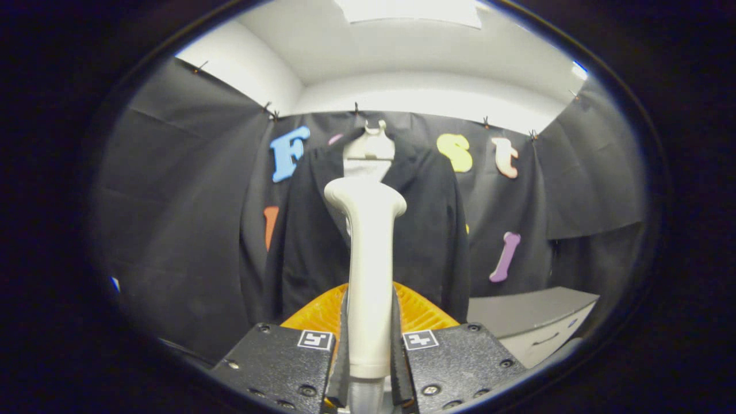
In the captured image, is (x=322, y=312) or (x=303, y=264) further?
(x=303, y=264)

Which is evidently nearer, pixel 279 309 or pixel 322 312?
pixel 322 312

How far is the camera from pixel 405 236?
37.0cm

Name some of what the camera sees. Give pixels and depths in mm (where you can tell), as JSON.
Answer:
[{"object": "pale hanger", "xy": [370, 146]}, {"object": "white garment steamer", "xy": [368, 253], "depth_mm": 125}, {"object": "dark jacket", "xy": [425, 230], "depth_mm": 372}, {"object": "grey desk", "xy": [535, 313]}]

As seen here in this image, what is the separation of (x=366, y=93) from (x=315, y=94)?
586 millimetres

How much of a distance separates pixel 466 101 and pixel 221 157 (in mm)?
1579

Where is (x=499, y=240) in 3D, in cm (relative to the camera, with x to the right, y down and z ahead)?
(63.7, 18.0, 76.5)

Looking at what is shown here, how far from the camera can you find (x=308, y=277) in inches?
13.90

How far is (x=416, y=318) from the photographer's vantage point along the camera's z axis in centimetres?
8.5

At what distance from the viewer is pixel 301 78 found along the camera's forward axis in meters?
1.499

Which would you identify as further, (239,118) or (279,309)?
(239,118)

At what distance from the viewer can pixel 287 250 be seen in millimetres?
386

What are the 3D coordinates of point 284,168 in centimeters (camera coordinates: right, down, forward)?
(-47.4, -25.4, 89.3)

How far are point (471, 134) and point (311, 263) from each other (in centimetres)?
107.7

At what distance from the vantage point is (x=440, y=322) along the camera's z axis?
0.077m

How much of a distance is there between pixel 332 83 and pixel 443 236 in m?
2.016

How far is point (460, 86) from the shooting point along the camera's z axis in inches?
40.92

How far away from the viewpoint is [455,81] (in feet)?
3.505
